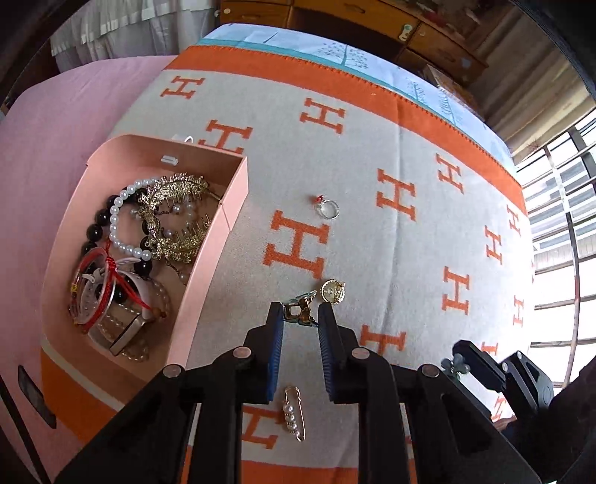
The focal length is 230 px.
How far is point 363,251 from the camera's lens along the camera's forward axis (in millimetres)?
183

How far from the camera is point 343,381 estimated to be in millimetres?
71

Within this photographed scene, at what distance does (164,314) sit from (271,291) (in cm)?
7.8

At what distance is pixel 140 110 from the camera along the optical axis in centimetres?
18.0

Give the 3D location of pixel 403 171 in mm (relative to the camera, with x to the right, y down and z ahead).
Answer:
(112, -85, 213)

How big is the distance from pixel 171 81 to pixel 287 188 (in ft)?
0.724

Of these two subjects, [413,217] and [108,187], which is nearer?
[108,187]

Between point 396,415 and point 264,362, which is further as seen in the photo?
point 264,362

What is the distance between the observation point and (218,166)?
0.145 metres

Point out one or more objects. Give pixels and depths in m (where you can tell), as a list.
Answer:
- pink sheet (55,148)
- blue-and-gold hair clip (300,311): 0.149 m
- pink box (208,260)
- gold round brooch (333,291): 0.169 m
- pearl safety pin (294,413): 0.144 m
- red stone (327,207): 0.187 m

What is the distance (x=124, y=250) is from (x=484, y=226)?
38.2cm

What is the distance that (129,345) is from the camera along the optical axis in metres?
0.130

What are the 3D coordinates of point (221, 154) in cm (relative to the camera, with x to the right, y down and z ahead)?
(-4.8, -6.3, 13.1)

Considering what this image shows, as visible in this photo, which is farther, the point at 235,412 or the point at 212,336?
the point at 212,336

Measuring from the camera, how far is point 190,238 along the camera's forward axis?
15.3 cm

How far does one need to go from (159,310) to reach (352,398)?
0.410ft

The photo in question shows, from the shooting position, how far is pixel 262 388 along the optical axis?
0.067 meters

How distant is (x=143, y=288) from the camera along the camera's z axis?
0.125m
